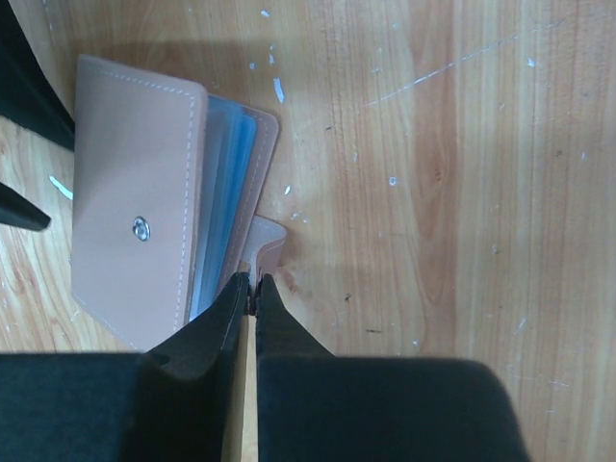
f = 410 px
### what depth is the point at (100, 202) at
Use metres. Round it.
0.15 m

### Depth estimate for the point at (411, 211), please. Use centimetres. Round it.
16 cm

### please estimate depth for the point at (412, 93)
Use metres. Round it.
0.15 m

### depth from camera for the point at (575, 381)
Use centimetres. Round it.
17 cm

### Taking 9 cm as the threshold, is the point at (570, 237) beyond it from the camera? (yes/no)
Yes

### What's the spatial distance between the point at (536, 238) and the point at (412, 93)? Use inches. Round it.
3 in

